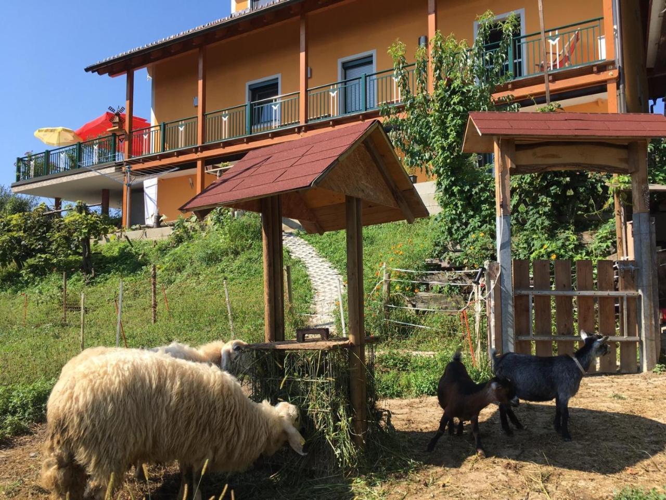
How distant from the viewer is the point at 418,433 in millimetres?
5371

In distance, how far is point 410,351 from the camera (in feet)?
28.0

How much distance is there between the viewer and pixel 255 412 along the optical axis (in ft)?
14.0

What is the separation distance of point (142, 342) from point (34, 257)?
10.4 meters

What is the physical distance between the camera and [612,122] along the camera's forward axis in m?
7.10

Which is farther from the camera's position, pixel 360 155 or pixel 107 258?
pixel 107 258

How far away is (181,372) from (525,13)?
15952 millimetres

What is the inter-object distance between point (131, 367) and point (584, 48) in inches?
605

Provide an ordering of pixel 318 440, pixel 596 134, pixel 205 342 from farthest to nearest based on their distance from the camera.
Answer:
1. pixel 205 342
2. pixel 596 134
3. pixel 318 440

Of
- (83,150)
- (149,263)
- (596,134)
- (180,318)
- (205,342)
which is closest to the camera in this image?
(596,134)

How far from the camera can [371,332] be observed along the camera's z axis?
9352mm

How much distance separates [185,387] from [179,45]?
19188mm

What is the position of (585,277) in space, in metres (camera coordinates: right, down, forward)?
(3.39, 0.37, 7.14)

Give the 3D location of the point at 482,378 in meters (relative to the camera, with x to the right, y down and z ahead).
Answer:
(1.90, 1.64, 6.79)

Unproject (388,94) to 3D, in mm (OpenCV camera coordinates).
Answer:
(1818, -5113, 17438)

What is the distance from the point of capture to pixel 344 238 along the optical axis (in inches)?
601

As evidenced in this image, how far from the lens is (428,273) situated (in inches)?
418

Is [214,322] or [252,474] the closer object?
[252,474]

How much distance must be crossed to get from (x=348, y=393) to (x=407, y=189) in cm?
223

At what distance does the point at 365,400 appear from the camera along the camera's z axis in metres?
4.76

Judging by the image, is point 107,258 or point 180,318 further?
point 107,258

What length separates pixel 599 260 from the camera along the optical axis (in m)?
7.30

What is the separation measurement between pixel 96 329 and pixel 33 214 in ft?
30.7
